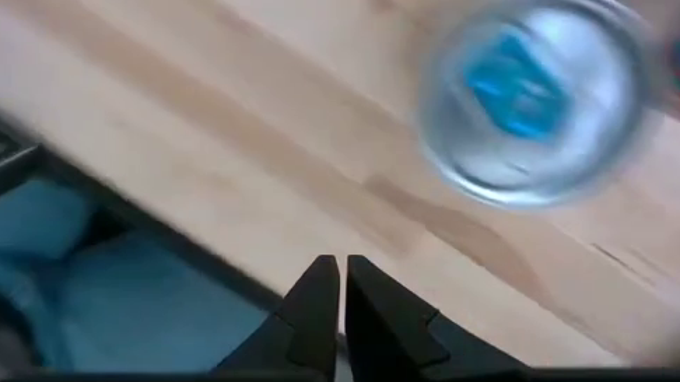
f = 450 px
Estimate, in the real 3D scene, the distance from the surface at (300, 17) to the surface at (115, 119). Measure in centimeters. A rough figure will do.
13 cm.
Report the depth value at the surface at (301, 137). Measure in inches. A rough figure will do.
10 in.
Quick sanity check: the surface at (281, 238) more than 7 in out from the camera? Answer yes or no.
Yes.
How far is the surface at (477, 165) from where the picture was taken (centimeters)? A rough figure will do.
11 cm.
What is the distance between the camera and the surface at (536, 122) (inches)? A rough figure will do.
4 in.
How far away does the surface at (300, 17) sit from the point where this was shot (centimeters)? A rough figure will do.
23 cm.
